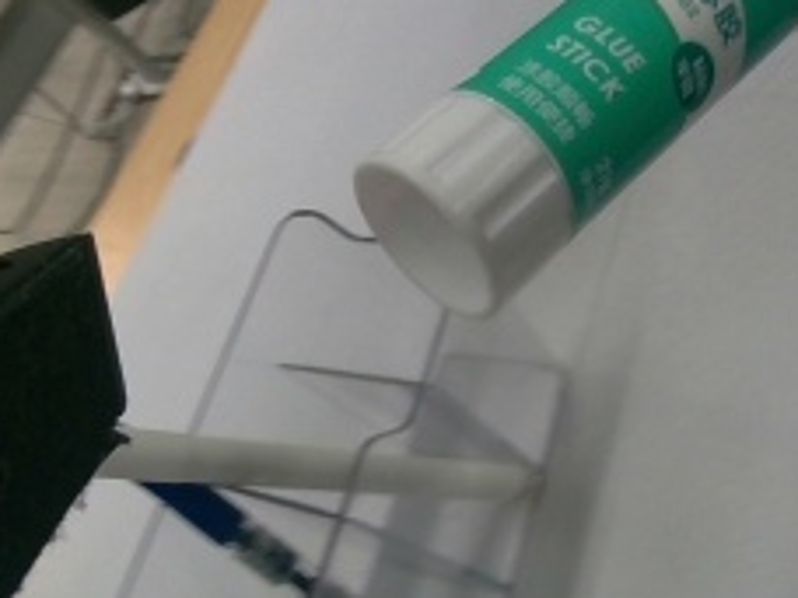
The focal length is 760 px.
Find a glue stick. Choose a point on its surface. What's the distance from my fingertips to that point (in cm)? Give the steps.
Where the fingertips would meet: pixel (474, 303), depth ≈ 10.8 cm
Glue stick: pixel (481, 190), depth ≈ 8.8 cm
Ahead = object depth − fingertip depth = 8.8 − 10.8 = -2.0 cm
Right of the fingertips ≈ 0.0 cm
Down from the fingertips ≈ -1.2 cm
Total distance = √(ahead² + right² + down²) = √((-2.0)² + 0.0² + (-1.2)²) = 2.3 cm
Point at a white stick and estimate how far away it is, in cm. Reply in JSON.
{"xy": [166, 456], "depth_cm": 18.6}
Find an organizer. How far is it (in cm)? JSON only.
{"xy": [330, 330], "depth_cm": 25.7}
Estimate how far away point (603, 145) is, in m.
0.094
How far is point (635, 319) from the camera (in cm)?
27.8
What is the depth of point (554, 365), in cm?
28.2
